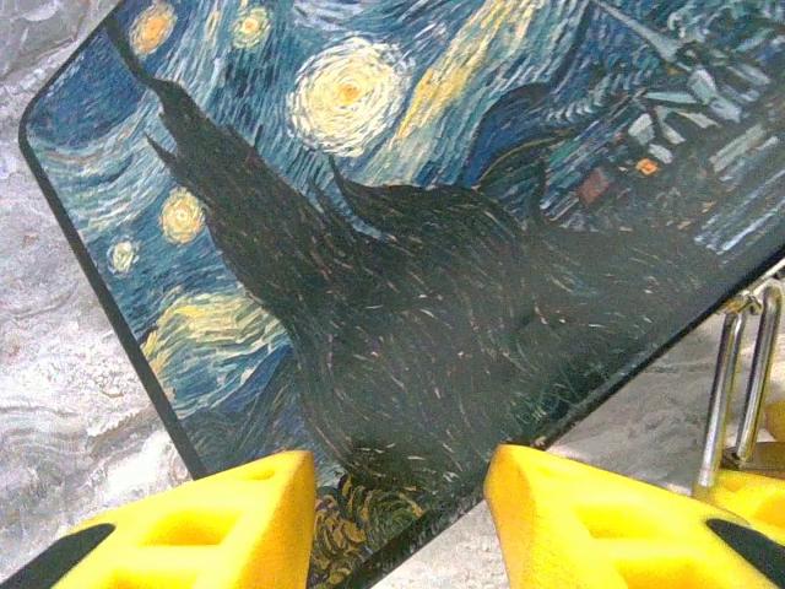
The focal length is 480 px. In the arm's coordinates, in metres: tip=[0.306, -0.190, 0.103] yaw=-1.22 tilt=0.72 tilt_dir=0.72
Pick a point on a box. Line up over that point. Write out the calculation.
Box: pixel (405, 246)
Where the gripper would land: (407, 475)
Gap right in the picture ≈ 0.001 m
Gap up in the picture ≈ 0.046 m
Picture right, in the arm's axes = (cos(yaw), sin(yaw)) = (cos(-1.22), sin(-1.22)) = (0.344, -0.939)
Picture up, in the arm's axes = (-sin(yaw), cos(yaw)) = (0.939, 0.344)
Move = gap right × picture right + gap up × picture up = 0.001 × (0.344, -0.939) + 0.046 × (0.939, 0.344) = (0.044, 0.015) m
New position = tip + move = (0.306, -0.190) + (0.044, 0.015) = (0.350, -0.175) m
Length of the move = √(0.044² + 0.015²) = 0.046 m
Lined up before the move (within 0.02 m)? 0.046 ≥ 0.02, so no
